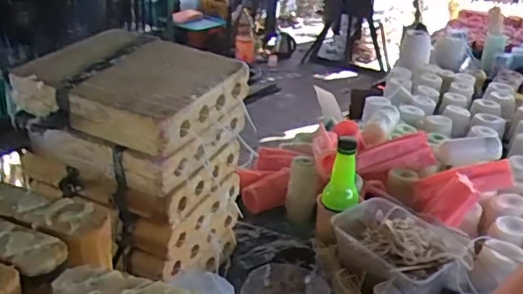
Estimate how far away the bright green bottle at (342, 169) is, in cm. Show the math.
Opposite edges: (341, 136), (341, 212)
True span: about 11.6 cm
Apparent span = 212 - 136 = 76 px
Focal length: about 560 px
Distance = focal length * true span / apparent span = 560 * 11.6 / 76 = 85.5 cm
